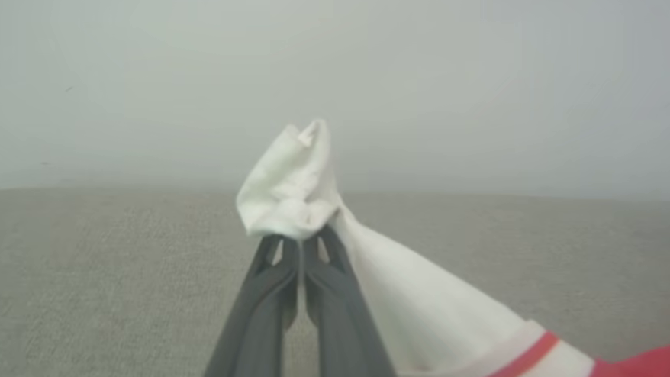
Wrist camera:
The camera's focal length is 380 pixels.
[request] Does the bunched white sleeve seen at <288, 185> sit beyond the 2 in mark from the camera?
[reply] yes
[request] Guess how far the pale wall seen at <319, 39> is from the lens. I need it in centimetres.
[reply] about 45 cm
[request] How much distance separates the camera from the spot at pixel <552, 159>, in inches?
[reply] about 24 in
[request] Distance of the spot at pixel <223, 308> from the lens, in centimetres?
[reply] about 24 cm
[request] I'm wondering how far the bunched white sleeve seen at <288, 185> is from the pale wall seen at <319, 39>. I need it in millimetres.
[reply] about 407 mm
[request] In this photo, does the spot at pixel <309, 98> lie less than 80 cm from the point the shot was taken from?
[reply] yes
